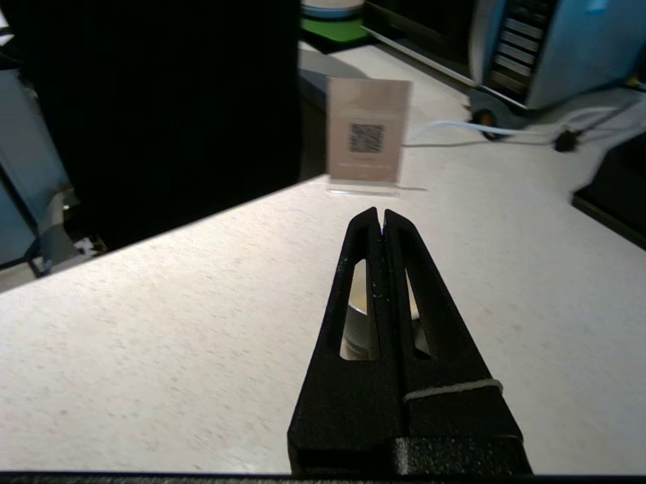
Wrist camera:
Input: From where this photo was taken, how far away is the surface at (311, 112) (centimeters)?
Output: ~90.1 centimeters
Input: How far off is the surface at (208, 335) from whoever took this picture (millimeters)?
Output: ~442 millimeters
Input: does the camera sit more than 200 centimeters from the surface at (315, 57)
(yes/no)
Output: No
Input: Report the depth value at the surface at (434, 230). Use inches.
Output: ~21.9 inches
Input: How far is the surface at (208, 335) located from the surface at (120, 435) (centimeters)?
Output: ~11.4 centimeters
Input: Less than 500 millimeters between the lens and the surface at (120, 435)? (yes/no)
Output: Yes
